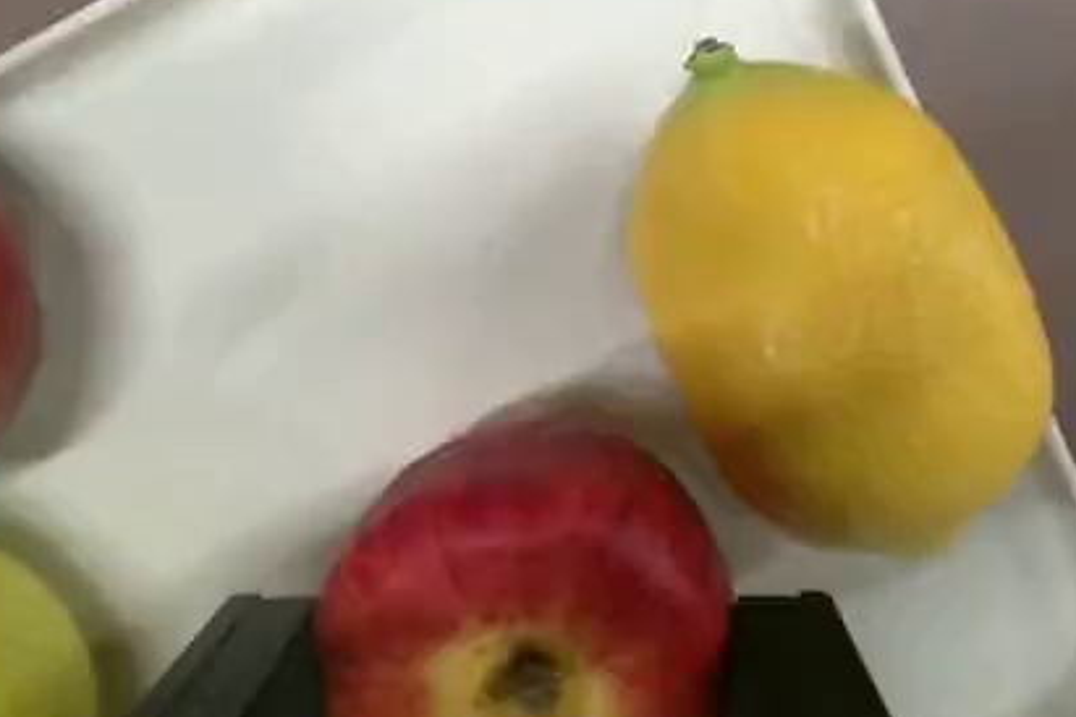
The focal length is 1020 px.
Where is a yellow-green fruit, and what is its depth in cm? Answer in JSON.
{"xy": [828, 268], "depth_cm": 14.3}
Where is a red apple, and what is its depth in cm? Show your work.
Pixel: (524, 616)
Edge pixels: (323, 651), (723, 651)
Apparent size = 723 - 323 = 400 px
Real size ≈ 5.3 cm
Depth = focal length * real size / apparent size = 1020 * 5.3 / 400 = 13.5 cm
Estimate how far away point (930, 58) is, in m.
0.196
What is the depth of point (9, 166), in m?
0.213
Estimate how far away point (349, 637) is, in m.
0.133
